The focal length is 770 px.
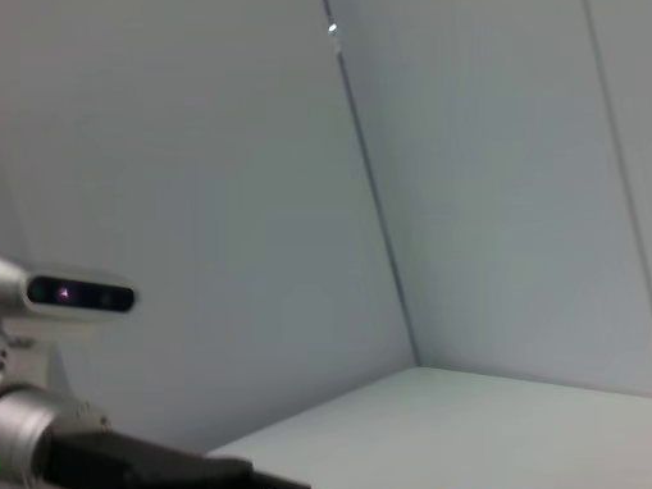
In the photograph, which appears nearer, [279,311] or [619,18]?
[619,18]

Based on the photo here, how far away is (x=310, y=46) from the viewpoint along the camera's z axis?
92.1 cm

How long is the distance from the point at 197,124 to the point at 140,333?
0.764 feet

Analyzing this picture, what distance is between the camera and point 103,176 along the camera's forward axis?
80.9 centimetres

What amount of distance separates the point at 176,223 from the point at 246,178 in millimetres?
96

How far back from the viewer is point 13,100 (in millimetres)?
775

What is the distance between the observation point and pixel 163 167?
2.746 feet

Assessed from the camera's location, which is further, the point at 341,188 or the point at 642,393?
the point at 341,188

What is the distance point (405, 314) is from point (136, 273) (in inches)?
12.99

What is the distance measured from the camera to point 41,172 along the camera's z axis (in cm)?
78.4

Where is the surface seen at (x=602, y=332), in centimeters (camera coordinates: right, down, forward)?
(24.4, 7.7, 67.9)

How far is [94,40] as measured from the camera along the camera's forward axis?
80.9cm

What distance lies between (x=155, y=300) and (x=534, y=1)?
18.75 inches

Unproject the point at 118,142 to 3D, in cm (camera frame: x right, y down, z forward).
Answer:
(-21.5, -10.6, 81.7)

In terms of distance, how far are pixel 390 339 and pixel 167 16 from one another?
1.487ft

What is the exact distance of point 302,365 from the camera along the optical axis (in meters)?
0.90

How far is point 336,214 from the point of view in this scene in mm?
927

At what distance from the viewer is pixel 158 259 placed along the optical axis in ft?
2.72

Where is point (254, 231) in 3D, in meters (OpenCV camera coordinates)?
(-0.081, -0.015, 0.879)

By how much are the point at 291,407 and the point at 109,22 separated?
0.46 m

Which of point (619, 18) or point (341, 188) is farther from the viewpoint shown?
point (341, 188)
